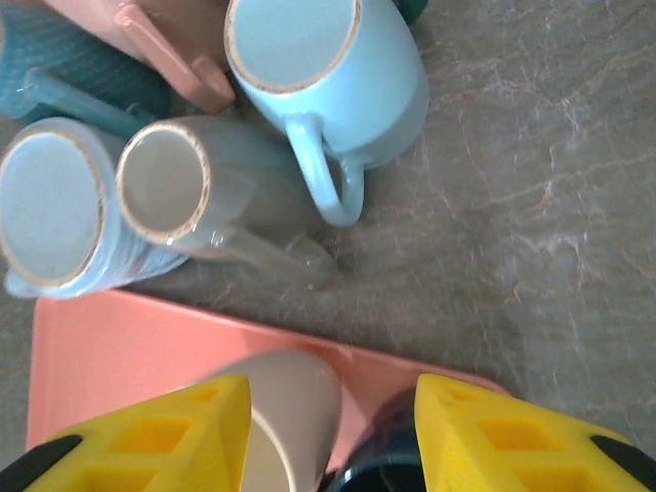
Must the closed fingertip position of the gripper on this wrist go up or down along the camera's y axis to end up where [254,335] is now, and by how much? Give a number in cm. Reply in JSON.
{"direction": "down", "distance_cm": 2.8}

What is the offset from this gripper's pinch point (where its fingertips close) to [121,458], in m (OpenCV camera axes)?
(-0.031, -0.004, -0.035)

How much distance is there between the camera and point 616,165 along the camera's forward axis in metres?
0.20

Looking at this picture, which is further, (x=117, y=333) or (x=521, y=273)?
(x=117, y=333)

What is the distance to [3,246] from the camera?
23.7 cm

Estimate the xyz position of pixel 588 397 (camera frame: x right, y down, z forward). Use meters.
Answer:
(0.137, 0.083, 0.212)

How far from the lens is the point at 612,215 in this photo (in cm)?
20.6

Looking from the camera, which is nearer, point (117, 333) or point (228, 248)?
point (228, 248)

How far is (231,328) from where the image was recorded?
0.921ft

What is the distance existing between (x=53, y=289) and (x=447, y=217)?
228mm

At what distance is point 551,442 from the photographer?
0.06 meters

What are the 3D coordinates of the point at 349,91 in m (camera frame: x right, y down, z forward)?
(0.007, -0.059, 0.156)

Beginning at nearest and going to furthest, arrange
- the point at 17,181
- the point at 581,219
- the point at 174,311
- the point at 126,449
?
1. the point at 126,449
2. the point at 581,219
3. the point at 17,181
4. the point at 174,311

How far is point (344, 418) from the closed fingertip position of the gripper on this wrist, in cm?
18.0

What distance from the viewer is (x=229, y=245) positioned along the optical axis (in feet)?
0.60

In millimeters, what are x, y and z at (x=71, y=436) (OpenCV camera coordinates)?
(-42, 31, 63)

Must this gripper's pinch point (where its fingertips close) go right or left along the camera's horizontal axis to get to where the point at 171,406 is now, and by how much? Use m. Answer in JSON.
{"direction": "left", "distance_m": 0.030}

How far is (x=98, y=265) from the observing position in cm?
21.5

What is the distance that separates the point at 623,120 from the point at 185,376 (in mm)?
318

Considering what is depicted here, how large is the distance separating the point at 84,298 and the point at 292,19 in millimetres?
286

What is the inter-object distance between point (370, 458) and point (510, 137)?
178 millimetres

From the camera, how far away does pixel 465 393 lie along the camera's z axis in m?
0.08

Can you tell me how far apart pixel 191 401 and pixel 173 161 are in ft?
0.41

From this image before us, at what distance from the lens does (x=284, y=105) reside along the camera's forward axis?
156mm

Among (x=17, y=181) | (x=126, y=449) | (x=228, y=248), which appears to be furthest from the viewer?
(x=17, y=181)

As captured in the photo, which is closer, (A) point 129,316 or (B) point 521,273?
(B) point 521,273

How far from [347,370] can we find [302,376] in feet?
0.18
